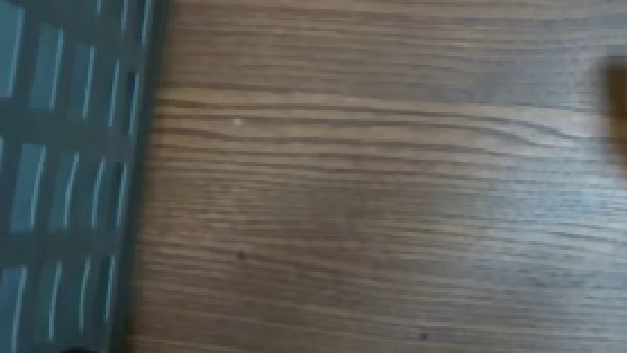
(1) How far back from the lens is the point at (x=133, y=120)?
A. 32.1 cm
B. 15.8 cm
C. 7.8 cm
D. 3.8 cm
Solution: A.
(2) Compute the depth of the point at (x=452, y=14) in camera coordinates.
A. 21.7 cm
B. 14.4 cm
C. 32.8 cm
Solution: C.
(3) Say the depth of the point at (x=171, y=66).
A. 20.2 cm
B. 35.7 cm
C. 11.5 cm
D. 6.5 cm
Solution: B.
